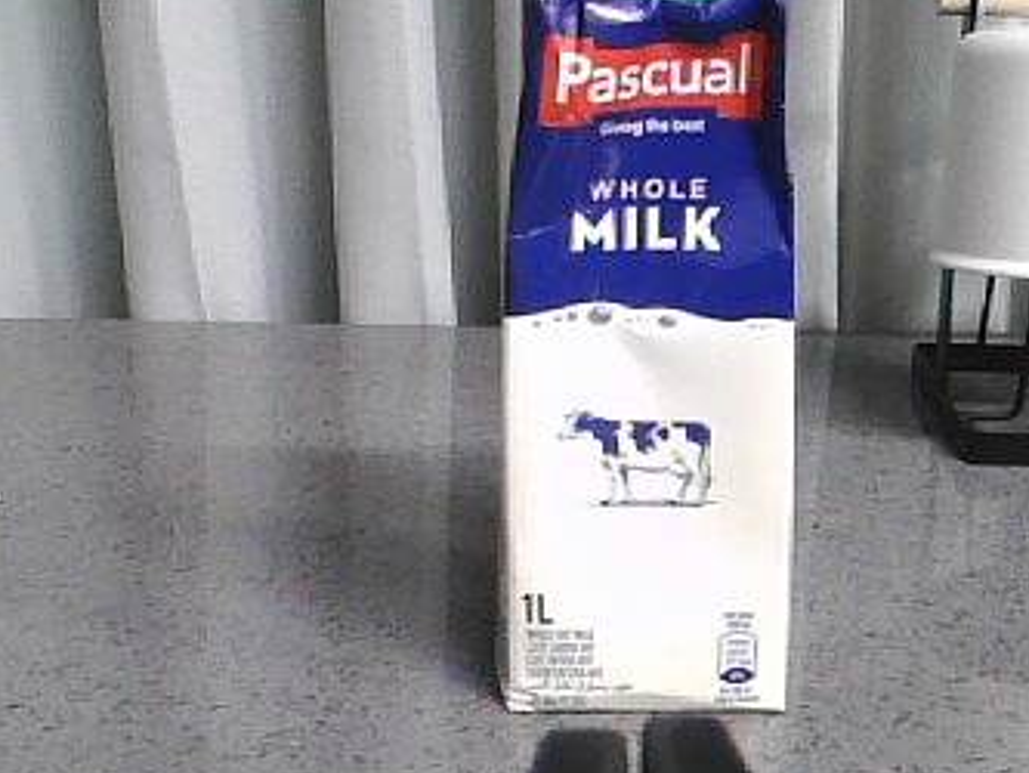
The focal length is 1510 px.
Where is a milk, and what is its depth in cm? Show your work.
Position in the image: (647, 332)
Edge pixels: (505, 307), (792, 310)
Span in pixels = √((792 − 505)² + (310 − 307)²) = 287 px
True span ≈ 7.0 cm
Distance = focal length × true span / span in pixels = 1510 × 7.0 / 287 = 36.8 cm
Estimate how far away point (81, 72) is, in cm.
77.5
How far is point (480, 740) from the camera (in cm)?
38.8
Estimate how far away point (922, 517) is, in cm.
54.3
